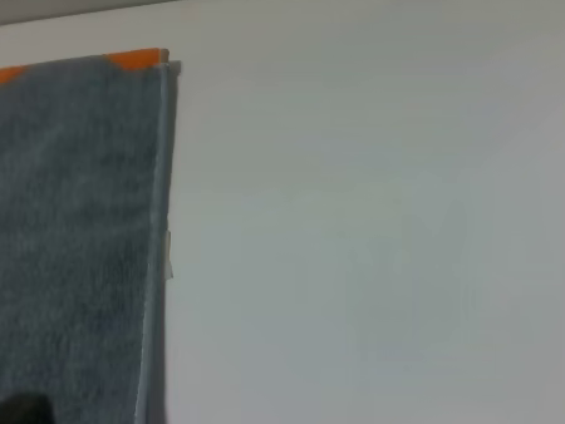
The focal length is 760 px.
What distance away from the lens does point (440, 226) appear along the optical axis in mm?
477

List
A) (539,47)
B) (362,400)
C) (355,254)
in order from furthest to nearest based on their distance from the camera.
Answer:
(539,47) → (355,254) → (362,400)

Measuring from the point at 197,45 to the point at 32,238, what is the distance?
219mm

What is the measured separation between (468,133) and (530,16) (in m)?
0.14

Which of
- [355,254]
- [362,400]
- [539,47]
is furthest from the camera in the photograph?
[539,47]

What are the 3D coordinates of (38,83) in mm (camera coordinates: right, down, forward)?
(-187, -99, 610)

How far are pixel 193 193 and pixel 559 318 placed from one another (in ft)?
0.81

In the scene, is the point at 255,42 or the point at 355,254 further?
the point at 255,42

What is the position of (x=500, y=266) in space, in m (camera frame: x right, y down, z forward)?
(0.130, 0.033, 0.451)

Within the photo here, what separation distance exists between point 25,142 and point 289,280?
23.1 centimetres

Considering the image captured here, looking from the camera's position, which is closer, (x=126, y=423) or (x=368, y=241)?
(x=126, y=423)

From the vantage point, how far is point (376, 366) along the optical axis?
1.364 feet

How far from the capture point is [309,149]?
1.759 feet

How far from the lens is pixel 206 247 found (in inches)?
19.17

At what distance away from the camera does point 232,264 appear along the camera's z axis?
0.48 meters

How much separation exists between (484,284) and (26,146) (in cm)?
33.4

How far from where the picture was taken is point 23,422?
99 mm

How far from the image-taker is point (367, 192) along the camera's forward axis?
503 mm

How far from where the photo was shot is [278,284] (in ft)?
1.51

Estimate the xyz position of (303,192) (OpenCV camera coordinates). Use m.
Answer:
(0.014, -0.013, 0.510)

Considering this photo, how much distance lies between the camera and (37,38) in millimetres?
657

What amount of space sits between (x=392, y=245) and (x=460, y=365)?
0.304 feet
